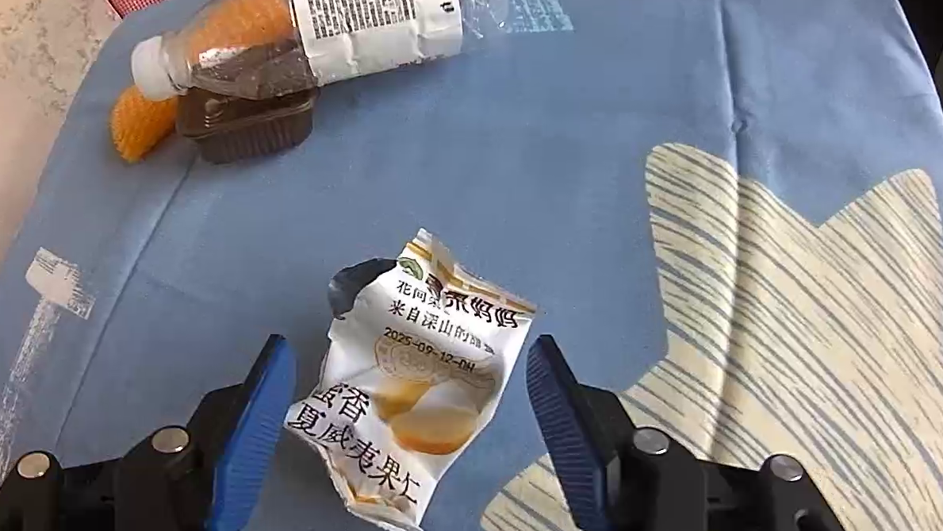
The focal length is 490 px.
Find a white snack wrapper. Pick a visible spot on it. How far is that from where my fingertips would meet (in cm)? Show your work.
Where the fingertips would meet: pixel (413, 359), depth: about 12.9 cm
White snack wrapper: pixel (416, 366), depth: about 13.0 cm
Forward = object depth - fingertip depth = 13.0 - 12.9 = 0.1 cm
Right of the fingertips: about 0.1 cm
Down from the fingertips: about 0.2 cm
Straight-line distance = sqrt(forward^2 + right^2 + down^2) = sqrt(0.1^2 + 0.1^2 + 0.2^2) = 0.2 cm
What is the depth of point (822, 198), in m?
0.136
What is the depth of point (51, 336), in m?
0.230
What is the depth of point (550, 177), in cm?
18.1
